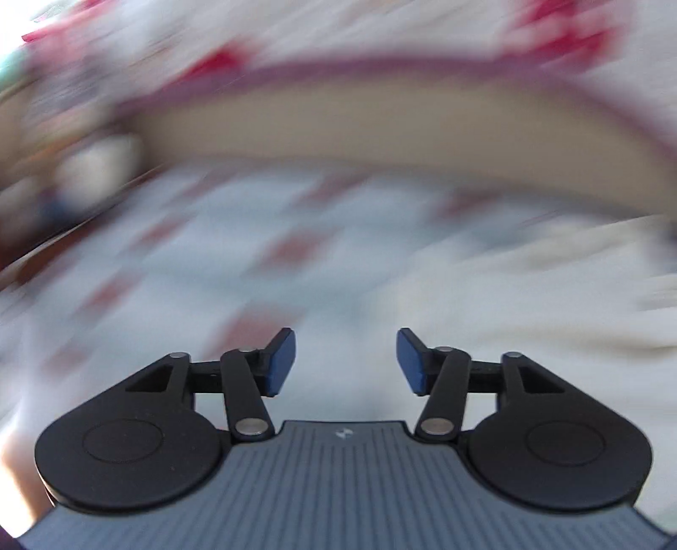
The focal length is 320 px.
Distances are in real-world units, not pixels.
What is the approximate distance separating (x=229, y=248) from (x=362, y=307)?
20.5 centimetres

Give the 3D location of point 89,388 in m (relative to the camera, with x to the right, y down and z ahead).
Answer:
(-0.298, 0.136, 0.265)

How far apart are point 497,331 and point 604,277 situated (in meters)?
0.218

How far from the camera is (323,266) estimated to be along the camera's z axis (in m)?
0.380

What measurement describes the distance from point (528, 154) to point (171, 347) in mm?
542

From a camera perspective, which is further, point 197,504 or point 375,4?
point 375,4

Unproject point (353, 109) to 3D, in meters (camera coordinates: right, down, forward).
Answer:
(0.017, -0.241, 0.422)

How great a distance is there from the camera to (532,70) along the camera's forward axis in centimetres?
28.8

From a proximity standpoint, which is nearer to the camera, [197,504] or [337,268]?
[197,504]

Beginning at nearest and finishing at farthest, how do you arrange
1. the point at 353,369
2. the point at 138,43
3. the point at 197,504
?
1. the point at 197,504
2. the point at 353,369
3. the point at 138,43

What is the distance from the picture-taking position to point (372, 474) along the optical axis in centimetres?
4.9

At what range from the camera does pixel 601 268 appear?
0.345 metres

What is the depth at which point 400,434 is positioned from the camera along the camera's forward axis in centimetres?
6.0

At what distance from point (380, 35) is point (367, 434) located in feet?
1.434

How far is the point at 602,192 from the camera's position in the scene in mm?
377

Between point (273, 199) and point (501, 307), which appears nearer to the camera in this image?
point (501, 307)

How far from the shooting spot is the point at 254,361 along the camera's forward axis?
104 mm

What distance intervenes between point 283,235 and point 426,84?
11.32 inches

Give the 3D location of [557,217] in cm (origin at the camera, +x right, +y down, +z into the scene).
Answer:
(35.2, -9.2, 42.8)

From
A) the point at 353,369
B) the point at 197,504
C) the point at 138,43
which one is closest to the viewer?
the point at 197,504

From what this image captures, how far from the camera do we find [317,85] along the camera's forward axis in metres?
0.400

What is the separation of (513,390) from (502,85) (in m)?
0.413

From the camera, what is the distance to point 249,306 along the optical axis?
0.342 meters
